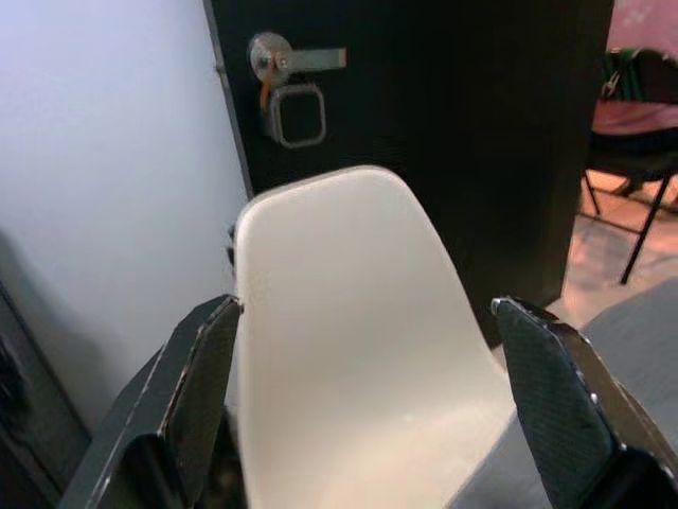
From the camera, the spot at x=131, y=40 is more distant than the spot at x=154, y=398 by 20.3 inches.
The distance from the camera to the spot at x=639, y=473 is 2.5 inches.
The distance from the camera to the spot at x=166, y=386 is 2.8 inches.
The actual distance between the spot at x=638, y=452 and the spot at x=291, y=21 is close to 24.1 inches.
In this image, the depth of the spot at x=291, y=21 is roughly 22.3 inches.
